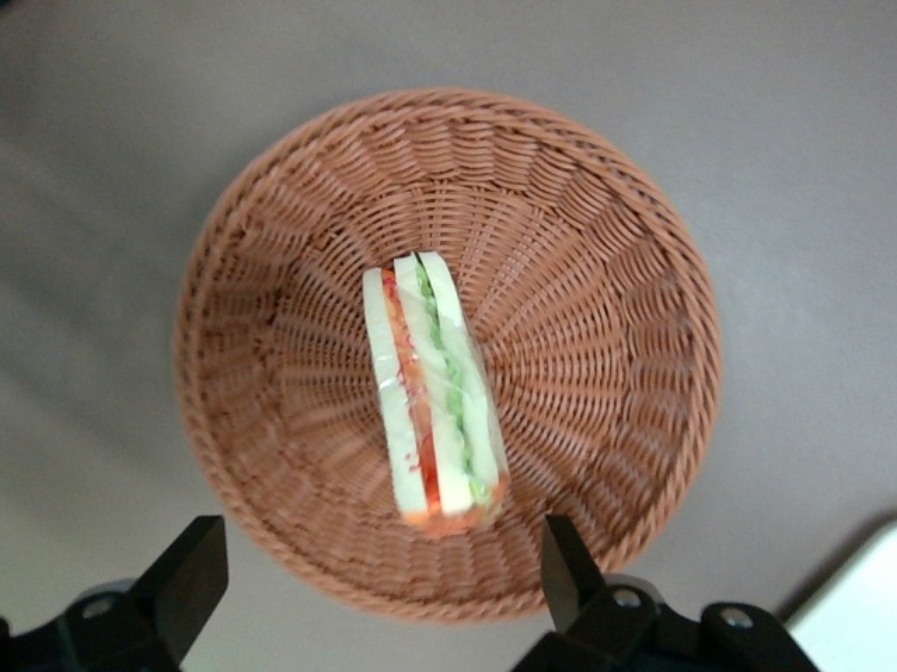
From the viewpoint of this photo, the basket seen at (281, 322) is 33.0 cm away.
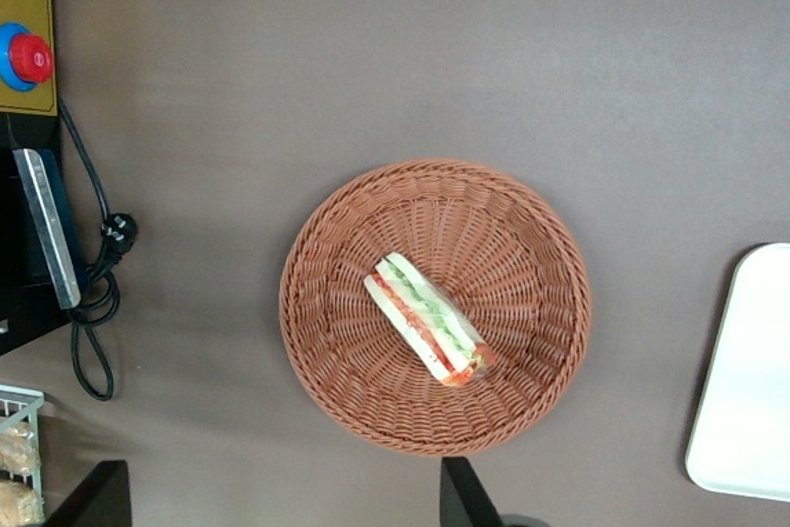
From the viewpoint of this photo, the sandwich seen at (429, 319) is 47.0 cm away.
